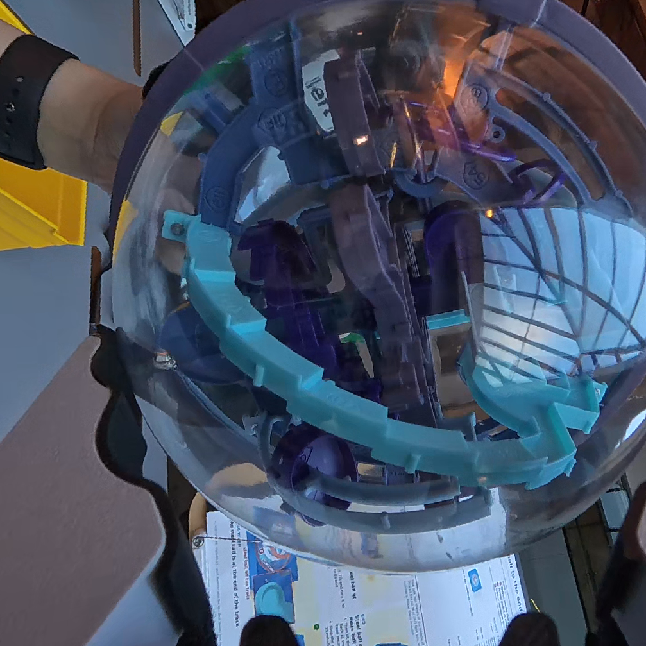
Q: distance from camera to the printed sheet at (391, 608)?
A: Around 599 millimetres
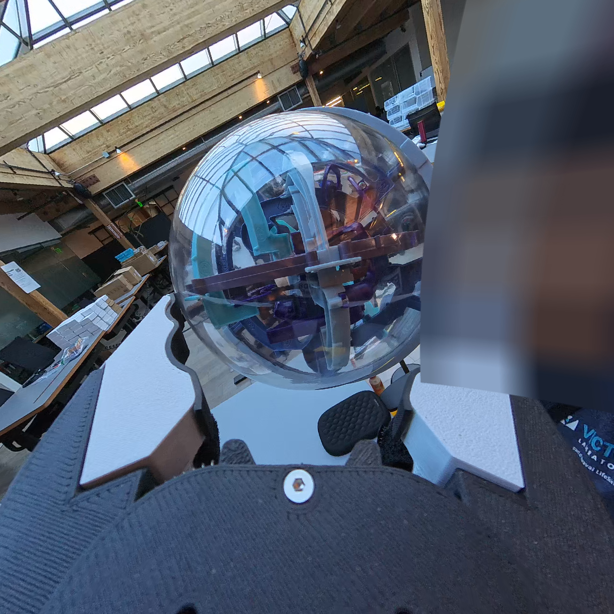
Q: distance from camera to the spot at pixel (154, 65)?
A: Around 3189 millimetres
